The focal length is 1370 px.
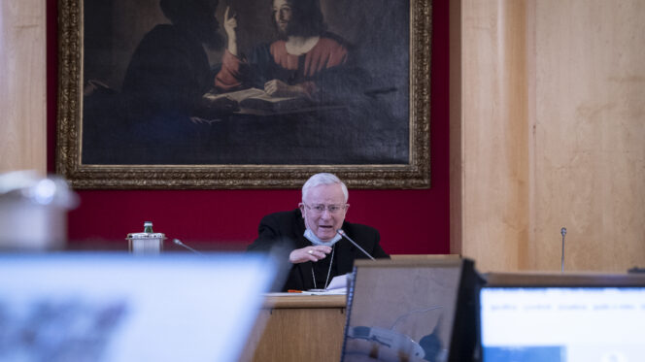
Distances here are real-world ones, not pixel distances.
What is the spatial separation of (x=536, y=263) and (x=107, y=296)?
8393 millimetres

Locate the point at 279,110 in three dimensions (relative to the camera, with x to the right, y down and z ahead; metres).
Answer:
(-0.32, -0.52, 9.98)

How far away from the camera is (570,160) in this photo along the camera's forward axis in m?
9.52

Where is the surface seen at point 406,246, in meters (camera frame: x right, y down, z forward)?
(0.63, 0.49, 10.27)

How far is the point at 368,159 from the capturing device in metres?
10.1

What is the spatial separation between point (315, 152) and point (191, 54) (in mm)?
1145

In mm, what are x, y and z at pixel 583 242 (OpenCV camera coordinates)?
(1817, 426, 9531)

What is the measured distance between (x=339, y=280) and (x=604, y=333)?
3.90 metres

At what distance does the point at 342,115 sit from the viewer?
32.9 ft

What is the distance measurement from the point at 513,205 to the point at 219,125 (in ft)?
7.23

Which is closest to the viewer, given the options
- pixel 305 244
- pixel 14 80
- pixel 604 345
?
pixel 604 345

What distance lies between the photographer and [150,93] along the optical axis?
9.92 meters

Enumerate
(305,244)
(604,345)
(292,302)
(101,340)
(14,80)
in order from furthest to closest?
(14,80)
(305,244)
(292,302)
(604,345)
(101,340)

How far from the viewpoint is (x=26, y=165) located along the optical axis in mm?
9273

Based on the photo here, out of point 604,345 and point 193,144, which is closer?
point 604,345

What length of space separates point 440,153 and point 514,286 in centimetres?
780

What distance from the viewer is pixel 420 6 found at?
1002 cm

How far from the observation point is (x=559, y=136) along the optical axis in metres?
9.55

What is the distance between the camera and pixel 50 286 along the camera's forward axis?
1395 millimetres

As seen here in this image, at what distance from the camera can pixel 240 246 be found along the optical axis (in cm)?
150

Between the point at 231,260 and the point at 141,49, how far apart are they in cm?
869

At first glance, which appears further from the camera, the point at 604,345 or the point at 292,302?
the point at 292,302
